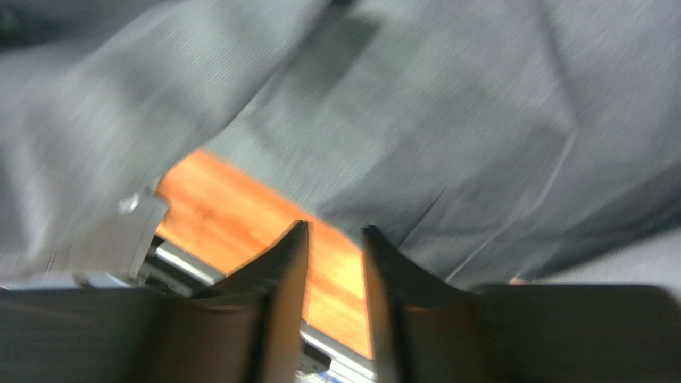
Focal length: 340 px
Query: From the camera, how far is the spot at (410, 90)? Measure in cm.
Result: 10 centimeters.
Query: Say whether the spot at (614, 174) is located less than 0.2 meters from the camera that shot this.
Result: Yes.
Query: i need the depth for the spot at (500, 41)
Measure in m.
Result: 0.08 meters.
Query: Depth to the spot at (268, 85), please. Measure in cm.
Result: 12 centimeters.
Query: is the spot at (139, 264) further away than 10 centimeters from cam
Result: Yes.
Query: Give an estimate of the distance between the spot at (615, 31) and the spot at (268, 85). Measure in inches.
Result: 4 inches.
